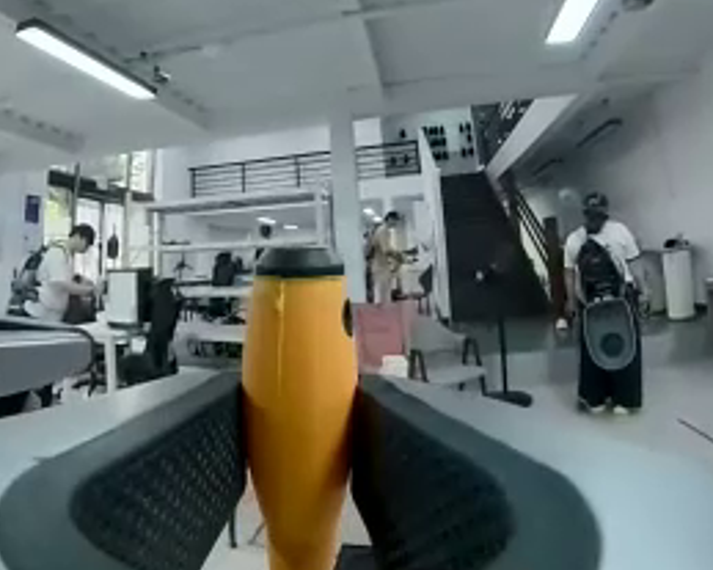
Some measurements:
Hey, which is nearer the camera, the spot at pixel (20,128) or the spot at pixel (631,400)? spot at pixel (631,400)
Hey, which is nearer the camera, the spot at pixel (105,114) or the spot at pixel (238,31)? spot at pixel (238,31)
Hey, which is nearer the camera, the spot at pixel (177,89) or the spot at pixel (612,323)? spot at pixel (612,323)
